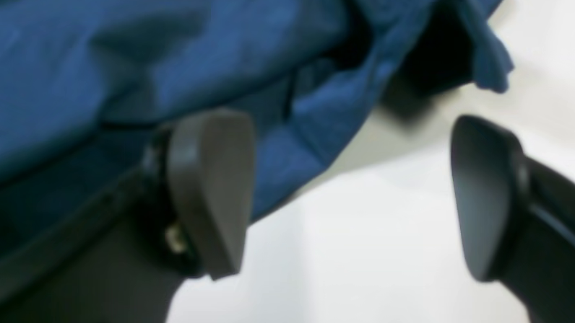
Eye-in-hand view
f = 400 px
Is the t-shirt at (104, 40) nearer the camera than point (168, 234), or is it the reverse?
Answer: Closer: point (168, 234)
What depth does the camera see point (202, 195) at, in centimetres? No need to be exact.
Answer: That's 8 centimetres.
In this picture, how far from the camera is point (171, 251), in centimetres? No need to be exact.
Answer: Depth: 9 centimetres.
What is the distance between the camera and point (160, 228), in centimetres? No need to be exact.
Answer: Depth: 8 centimetres.
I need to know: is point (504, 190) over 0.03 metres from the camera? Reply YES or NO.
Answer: YES
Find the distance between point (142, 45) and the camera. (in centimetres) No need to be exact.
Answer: I'd estimate 19 centimetres.
